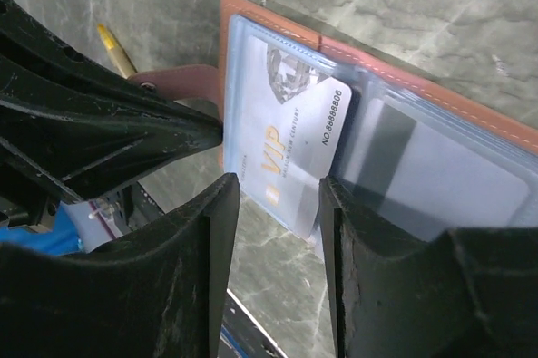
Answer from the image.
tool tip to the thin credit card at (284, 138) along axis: 1.9 centimeters
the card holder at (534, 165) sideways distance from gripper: 7.0 centimeters right
